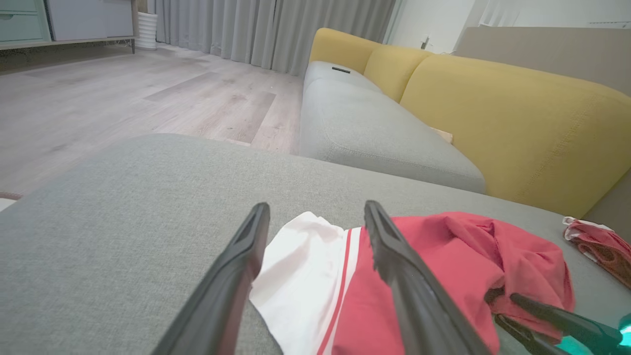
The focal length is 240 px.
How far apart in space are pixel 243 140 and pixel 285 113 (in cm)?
68.2

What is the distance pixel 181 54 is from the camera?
2846 mm

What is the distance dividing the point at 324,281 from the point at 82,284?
193 mm

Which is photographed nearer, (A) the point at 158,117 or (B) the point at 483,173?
(B) the point at 483,173

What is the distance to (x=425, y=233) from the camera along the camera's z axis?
9.42 inches

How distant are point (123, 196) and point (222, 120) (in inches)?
52.52

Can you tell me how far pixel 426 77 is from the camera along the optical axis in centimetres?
136.6

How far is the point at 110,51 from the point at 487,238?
324.1 cm

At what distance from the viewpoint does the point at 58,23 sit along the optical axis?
58.07 inches

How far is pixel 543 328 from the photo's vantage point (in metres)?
0.220

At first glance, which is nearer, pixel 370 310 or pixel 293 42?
pixel 370 310

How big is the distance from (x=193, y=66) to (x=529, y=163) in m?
2.898

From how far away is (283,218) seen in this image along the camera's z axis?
0.932 ft

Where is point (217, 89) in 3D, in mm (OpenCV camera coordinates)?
(-812, -816, 1986)

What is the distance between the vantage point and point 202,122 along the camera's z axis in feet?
4.516

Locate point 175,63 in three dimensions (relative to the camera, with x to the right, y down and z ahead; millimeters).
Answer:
(-1424, -1269, 2409)

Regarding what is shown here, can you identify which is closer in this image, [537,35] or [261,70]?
[537,35]

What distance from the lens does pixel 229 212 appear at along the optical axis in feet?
0.899

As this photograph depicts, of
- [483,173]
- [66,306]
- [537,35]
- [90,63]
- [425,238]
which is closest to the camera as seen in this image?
[66,306]

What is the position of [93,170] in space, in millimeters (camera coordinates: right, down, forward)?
(-285, -23, 300)

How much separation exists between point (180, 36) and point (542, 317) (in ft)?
14.047

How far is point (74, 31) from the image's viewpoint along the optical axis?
1616 millimetres

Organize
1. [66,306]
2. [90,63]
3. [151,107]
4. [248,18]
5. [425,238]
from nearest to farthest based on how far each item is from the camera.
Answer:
[66,306] < [425,238] < [151,107] < [90,63] < [248,18]
